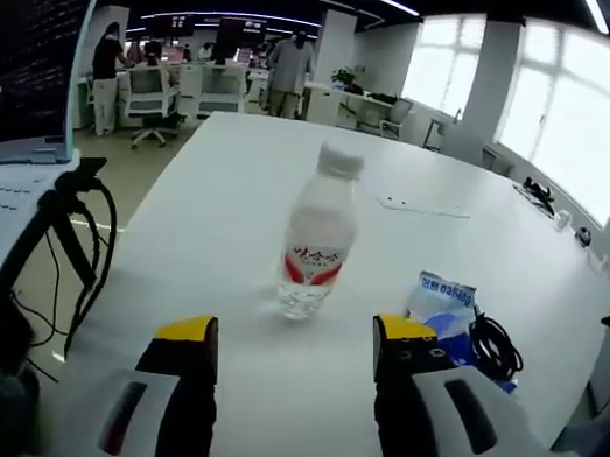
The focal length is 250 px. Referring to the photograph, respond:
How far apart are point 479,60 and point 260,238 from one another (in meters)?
3.52

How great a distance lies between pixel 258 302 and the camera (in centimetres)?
25.6

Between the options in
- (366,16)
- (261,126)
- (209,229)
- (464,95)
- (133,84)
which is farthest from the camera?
(366,16)

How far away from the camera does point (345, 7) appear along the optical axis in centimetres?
363.4

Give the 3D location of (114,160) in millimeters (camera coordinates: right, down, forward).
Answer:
(-1833, -626, 1803)

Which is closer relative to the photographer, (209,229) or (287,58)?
(209,229)

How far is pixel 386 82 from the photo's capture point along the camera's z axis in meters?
4.10

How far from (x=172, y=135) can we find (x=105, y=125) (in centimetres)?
90.5

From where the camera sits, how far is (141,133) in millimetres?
2172

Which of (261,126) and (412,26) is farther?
(412,26)

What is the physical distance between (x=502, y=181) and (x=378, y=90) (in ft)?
13.65

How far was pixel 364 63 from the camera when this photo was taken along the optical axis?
189.46 inches

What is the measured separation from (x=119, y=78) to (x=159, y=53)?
808 mm

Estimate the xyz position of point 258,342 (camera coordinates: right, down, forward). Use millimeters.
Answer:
(-44, 110, 219)

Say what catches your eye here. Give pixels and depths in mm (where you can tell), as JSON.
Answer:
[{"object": "black cable coil", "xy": [489, 344]}, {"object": "white table", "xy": [230, 190], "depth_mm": 416}, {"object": "blue packet", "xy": [442, 297], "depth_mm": 290}]

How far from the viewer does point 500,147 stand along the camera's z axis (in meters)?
2.00

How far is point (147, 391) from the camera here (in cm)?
5.0

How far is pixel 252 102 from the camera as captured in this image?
269.0cm
